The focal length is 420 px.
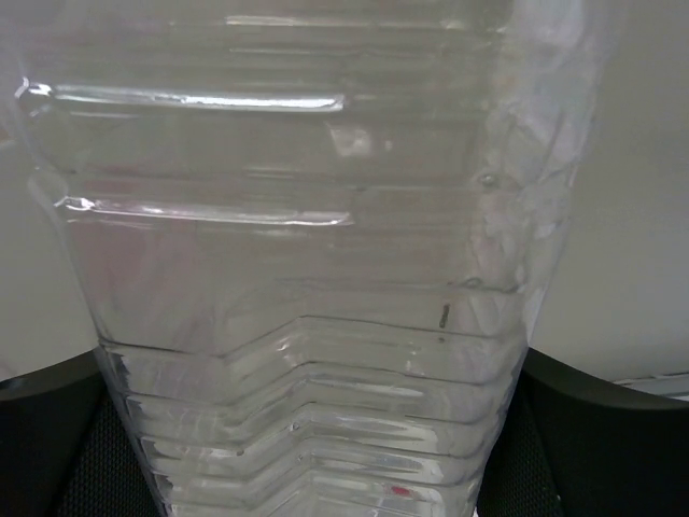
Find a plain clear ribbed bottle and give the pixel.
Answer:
(312, 323)

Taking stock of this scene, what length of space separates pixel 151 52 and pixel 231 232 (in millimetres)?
142

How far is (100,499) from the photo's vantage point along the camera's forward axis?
0.049 m

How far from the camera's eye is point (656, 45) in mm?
334

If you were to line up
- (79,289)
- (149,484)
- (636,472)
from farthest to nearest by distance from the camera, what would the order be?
1. (79,289)
2. (149,484)
3. (636,472)

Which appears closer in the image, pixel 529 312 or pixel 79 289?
pixel 529 312

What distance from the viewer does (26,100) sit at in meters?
0.307

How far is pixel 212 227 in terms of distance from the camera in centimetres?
31.0

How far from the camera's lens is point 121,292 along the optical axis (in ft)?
1.051

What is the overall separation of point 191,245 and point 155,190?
4.9 centimetres

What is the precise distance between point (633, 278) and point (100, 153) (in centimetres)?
55.3

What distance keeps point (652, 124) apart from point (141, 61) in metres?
0.429

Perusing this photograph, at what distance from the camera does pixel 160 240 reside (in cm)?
31.2

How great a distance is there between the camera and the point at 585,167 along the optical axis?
15.86 inches

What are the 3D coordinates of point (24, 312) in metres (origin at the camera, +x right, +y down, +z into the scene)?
(-0.458, 0.068, 0.595)

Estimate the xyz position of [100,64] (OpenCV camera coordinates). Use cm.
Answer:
(-17.7, -14.5, 30.1)

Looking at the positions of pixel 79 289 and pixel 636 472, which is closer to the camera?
pixel 636 472

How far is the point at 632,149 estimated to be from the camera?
388 millimetres
